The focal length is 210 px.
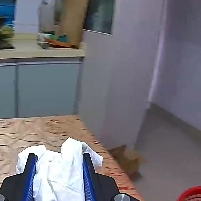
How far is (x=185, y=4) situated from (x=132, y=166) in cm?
184.3

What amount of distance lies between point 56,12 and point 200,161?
174.1cm

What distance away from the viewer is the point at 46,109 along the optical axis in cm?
119.0

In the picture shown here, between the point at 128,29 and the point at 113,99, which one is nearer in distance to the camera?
the point at 128,29

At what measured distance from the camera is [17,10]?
53.82 inches

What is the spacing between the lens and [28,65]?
1.028m

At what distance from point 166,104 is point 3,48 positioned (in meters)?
1.992

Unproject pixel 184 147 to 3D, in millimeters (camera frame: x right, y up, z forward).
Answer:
(838, -437, 1894)

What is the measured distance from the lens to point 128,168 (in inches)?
45.92

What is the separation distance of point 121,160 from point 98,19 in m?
0.800

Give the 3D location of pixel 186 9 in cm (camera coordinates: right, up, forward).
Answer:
(99.5, 98.6, 202.0)

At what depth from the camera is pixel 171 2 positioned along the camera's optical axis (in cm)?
217.0

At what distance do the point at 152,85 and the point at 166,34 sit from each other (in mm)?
673

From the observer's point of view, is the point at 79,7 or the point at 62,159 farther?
the point at 79,7

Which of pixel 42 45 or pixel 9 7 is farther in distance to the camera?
pixel 9 7

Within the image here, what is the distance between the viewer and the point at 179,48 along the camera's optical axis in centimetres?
221.5

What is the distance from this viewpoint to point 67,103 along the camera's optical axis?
1261mm

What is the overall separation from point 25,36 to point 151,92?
69.16 inches

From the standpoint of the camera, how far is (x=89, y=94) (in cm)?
119.2

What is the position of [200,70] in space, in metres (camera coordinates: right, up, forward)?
(1.074, 0.318, 2.030)

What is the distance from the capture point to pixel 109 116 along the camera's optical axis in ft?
3.678

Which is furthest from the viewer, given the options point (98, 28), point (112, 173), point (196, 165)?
point (196, 165)

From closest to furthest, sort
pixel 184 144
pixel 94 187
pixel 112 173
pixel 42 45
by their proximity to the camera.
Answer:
pixel 94 187 < pixel 112 173 < pixel 42 45 < pixel 184 144
